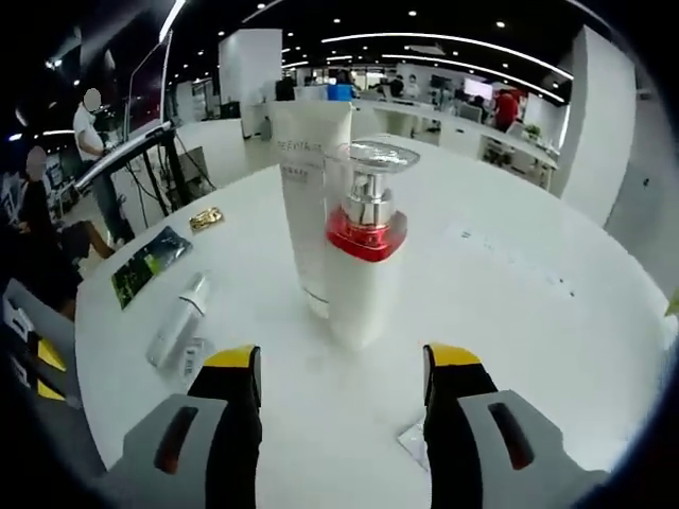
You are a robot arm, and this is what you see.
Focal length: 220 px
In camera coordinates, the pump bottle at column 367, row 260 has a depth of 107 millimeters.
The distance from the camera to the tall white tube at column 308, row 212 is 141 millimeters.
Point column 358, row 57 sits 3929 millimeters from the camera.
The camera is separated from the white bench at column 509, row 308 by 210 millimeters.
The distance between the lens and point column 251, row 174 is 497 millimeters.
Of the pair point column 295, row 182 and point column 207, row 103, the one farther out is point column 207, row 103.
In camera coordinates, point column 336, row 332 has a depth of 184 millimeters.
